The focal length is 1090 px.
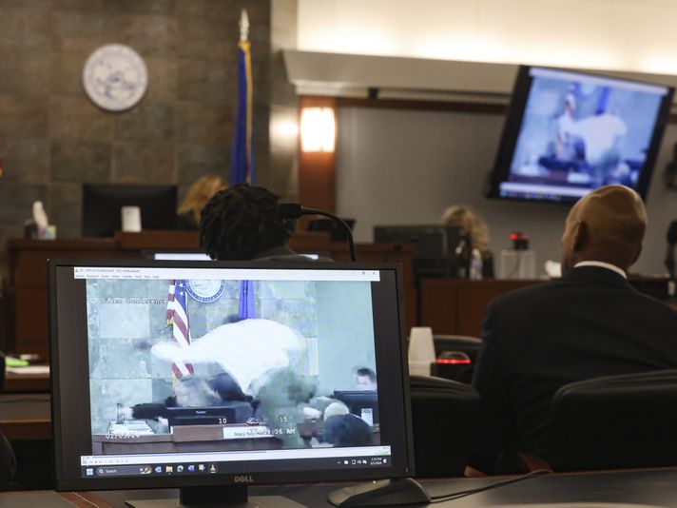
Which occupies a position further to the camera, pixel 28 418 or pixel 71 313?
pixel 28 418

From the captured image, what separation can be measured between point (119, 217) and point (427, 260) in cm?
202

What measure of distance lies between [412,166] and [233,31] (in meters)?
1.94

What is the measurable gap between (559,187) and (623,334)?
268 inches

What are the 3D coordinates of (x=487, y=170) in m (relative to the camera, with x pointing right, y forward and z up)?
(1.33, 9.78, 0.75)

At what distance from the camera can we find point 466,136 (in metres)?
9.74

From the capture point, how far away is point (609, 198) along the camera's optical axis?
9.74 ft

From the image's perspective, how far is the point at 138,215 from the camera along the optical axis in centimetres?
685

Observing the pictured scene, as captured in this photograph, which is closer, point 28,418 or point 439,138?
point 28,418

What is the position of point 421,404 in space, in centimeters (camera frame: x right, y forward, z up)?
(16, 209, -29)

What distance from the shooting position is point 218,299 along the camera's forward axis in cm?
159

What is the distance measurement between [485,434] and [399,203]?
684cm

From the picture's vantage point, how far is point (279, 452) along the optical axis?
1.56 m

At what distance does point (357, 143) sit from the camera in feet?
31.1

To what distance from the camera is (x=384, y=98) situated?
944cm

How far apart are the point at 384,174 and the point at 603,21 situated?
8.28ft

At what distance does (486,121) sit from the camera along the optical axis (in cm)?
979

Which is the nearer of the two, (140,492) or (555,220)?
(140,492)

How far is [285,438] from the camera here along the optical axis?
5.16 ft

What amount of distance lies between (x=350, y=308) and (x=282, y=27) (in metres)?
7.78

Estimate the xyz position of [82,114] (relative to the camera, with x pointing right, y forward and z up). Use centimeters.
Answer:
(-209, 893, 113)

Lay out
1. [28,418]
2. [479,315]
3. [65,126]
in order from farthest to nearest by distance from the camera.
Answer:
1. [65,126]
2. [479,315]
3. [28,418]

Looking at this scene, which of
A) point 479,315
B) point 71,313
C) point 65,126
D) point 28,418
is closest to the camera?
point 71,313
